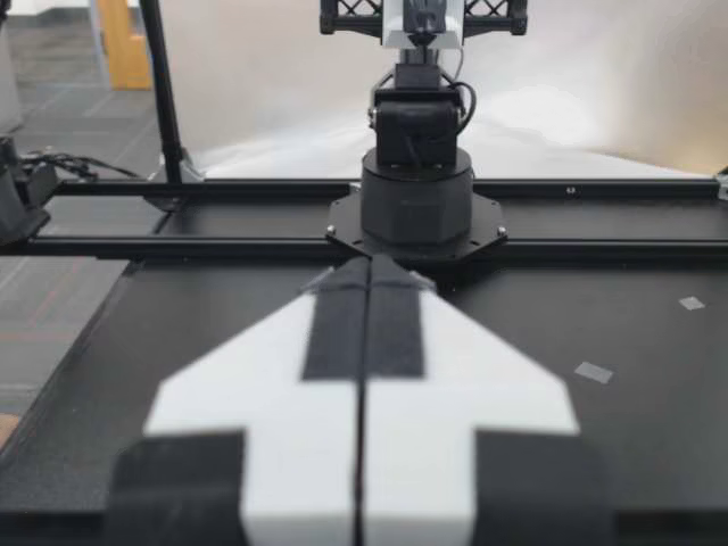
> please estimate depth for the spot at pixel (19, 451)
55.1 cm
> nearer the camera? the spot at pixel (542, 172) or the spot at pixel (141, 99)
The spot at pixel (542, 172)
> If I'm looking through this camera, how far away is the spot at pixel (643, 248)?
78.8 cm
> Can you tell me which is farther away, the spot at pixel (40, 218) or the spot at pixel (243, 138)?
The spot at pixel (243, 138)
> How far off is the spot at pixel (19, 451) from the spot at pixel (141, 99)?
355.6 cm
